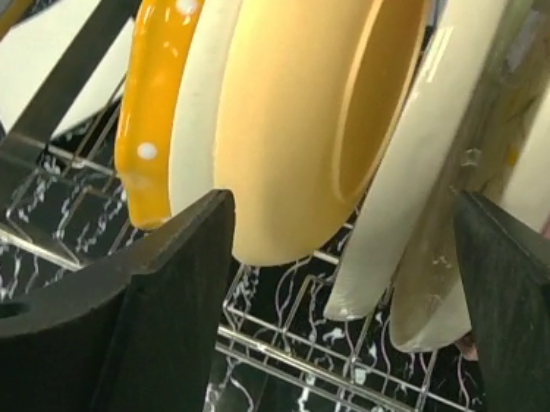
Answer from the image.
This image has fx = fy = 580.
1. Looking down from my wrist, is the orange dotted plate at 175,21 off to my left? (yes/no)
yes
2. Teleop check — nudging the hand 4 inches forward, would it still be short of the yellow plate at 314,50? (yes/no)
no
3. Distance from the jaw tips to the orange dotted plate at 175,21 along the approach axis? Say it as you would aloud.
three inches
